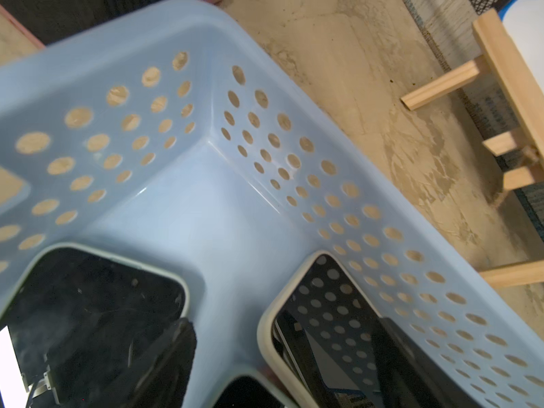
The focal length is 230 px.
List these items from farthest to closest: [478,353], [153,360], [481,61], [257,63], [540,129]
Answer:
[481,61]
[540,129]
[478,353]
[257,63]
[153,360]

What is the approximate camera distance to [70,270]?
0.118 m

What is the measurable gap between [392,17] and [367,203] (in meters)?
0.316

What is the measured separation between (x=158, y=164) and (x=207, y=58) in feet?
0.209

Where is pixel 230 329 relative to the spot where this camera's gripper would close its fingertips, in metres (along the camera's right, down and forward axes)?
(-0.031, 0.020, 0.044)

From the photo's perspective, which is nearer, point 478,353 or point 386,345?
point 386,345

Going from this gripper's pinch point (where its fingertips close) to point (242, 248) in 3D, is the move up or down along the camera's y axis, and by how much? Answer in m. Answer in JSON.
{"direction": "up", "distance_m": 0.022}

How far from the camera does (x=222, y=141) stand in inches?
6.25

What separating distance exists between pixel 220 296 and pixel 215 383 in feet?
0.138

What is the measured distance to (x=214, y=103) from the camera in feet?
0.451

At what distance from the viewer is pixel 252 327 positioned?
0.142 m

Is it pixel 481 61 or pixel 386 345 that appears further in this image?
pixel 481 61

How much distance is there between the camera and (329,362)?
0.133 metres

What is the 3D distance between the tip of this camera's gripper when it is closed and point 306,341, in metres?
0.045

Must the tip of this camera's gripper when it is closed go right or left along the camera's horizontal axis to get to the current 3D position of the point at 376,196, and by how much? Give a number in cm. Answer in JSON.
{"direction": "right", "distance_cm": 4.4}

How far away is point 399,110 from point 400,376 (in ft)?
0.822

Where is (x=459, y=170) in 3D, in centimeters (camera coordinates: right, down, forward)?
(21.7, -3.6, 25.2)

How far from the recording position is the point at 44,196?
0.319ft

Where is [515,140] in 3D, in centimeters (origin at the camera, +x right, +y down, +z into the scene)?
(20.2, -4.9, 17.7)

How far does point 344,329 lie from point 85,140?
0.160 metres

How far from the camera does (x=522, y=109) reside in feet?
0.530

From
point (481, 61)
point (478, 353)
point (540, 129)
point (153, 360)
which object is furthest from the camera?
point (481, 61)

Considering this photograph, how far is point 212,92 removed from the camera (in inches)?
5.14

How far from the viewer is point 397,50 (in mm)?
277

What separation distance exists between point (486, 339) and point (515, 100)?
0.544 ft

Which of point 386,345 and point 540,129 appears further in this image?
point 540,129

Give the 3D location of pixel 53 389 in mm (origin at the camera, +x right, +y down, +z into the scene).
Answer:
(-94, 75, 105)
